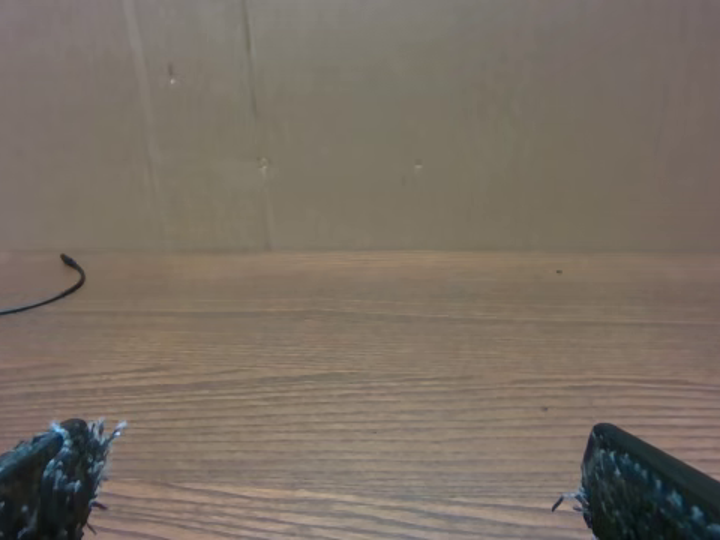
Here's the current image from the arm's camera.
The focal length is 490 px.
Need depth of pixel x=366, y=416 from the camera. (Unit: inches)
approximately 14.4 in
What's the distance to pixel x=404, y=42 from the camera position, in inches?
approximately 21.3 in
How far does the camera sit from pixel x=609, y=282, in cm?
approximately 54.1 cm
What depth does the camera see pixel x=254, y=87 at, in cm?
approximately 57.2 cm
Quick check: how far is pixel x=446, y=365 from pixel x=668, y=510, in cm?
approximately 34.9 cm
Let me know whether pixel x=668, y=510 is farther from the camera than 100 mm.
no
